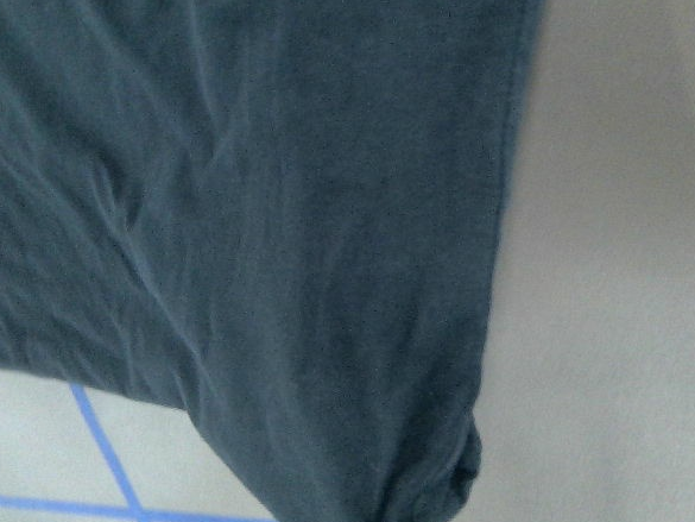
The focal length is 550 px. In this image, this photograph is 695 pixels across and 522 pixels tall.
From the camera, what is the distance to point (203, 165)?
0.712 feet

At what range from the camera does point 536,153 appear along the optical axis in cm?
17.7

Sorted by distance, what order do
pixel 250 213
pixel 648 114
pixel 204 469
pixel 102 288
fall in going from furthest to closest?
pixel 204 469, pixel 102 288, pixel 250 213, pixel 648 114

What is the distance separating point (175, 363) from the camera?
10.47 inches

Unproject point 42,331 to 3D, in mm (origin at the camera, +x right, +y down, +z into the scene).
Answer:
(-164, 38, 293)

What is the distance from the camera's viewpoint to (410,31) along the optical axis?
0.173m

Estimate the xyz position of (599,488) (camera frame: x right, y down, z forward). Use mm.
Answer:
(101, 91, 220)

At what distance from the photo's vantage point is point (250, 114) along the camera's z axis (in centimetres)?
19.8

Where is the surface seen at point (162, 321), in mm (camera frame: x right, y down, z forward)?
(-88, 29, 261)

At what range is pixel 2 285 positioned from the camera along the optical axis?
0.289 m

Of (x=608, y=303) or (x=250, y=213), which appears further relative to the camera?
(x=250, y=213)

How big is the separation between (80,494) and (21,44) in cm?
26.6

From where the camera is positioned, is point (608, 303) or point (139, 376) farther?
point (139, 376)

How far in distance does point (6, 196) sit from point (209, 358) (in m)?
0.133

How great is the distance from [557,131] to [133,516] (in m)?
0.320

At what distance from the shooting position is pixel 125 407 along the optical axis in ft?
0.975

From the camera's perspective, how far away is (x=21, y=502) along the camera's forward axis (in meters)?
0.370

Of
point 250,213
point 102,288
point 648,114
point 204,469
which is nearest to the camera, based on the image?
point 648,114

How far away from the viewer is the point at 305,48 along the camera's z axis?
0.182 meters

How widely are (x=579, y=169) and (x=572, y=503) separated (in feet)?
0.460

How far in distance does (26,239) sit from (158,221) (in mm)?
88

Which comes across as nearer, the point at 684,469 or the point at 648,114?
the point at 648,114

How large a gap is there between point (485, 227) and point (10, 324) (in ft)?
0.854
